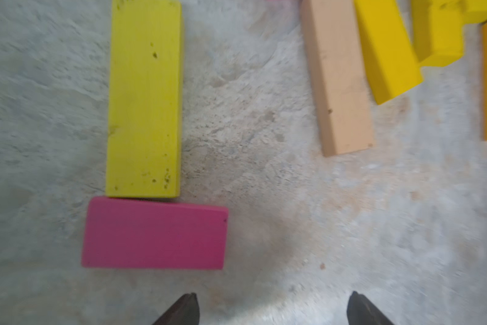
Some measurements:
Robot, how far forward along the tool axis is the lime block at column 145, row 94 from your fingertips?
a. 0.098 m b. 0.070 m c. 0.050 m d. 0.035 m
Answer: d. 0.035 m
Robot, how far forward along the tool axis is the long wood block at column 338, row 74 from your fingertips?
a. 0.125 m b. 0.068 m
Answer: b. 0.068 m
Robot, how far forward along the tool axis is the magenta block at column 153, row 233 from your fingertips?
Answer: 0.009 m
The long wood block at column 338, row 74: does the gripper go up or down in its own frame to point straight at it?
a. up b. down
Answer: a. up
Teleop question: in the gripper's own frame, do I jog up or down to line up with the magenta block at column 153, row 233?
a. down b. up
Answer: b. up
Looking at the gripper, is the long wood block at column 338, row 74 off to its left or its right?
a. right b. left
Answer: a. right
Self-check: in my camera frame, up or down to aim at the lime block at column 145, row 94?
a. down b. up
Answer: b. up
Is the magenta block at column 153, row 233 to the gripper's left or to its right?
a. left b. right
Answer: a. left
